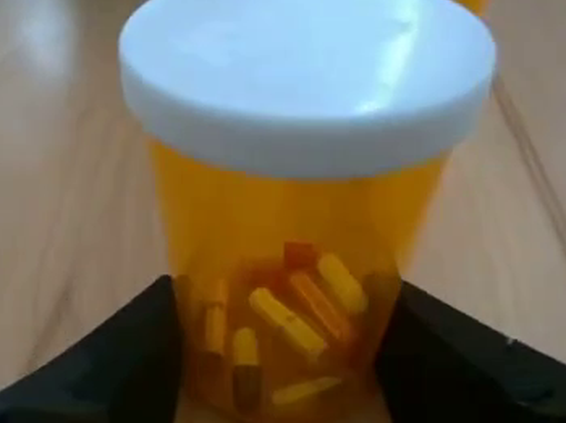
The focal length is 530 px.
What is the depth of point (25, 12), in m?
0.227
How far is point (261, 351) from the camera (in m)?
0.080
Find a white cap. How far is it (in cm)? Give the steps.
Position in the image: (308, 73)
Edges: (122, 73), (492, 73)
Size in the image = 492 - 122 = 370 px
True size ~ 3.9 cm
Depth = focal length * true size / size in the image = 530 * 3.9 / 370 = 5.6 cm
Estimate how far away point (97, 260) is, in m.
0.122
